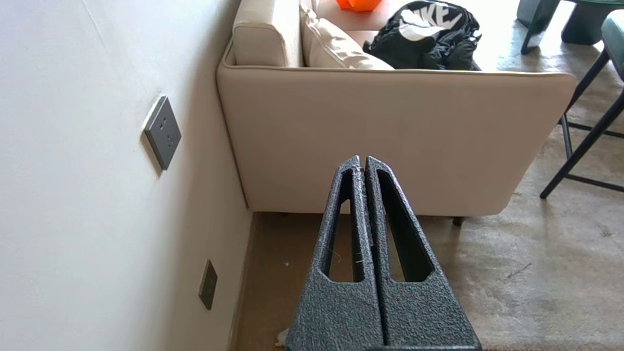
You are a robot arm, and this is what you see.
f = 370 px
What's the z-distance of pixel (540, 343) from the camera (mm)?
1042
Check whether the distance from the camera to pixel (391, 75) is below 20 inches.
nope
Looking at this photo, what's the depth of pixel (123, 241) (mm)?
479
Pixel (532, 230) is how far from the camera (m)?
1.308
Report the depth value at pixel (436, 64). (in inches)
46.1
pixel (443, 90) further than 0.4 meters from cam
yep
